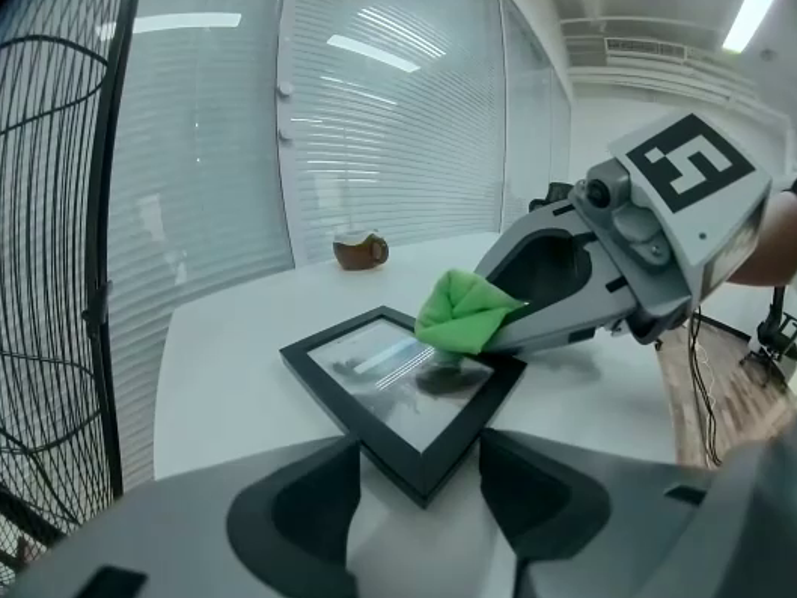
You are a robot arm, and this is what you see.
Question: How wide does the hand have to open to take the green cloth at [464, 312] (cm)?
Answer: 4.6

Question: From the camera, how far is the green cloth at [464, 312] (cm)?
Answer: 14.0

